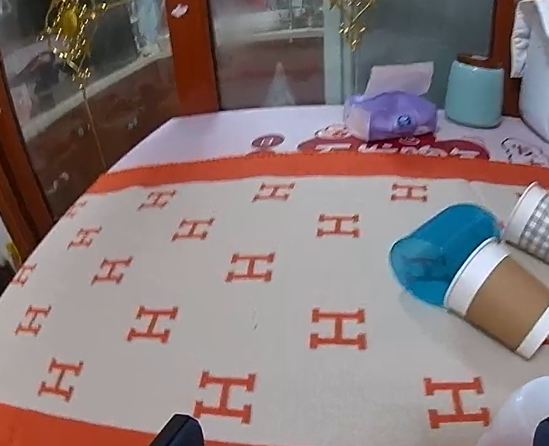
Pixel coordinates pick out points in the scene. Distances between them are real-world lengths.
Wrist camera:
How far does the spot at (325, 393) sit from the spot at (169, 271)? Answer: 8.9 inches.
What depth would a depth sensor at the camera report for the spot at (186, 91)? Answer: 34.3 inches.
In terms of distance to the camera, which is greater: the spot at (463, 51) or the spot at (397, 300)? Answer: The spot at (463, 51).
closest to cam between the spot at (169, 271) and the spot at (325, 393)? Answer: The spot at (325, 393).
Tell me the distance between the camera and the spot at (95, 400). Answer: 11.4 inches.
